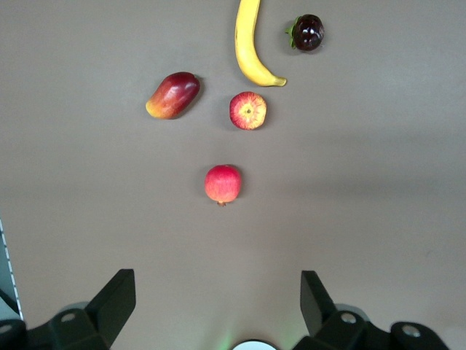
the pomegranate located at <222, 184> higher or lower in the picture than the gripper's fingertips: higher
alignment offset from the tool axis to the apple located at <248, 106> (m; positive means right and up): 0.035, 0.164
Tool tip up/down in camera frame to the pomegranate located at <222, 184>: up
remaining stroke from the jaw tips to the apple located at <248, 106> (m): 0.379
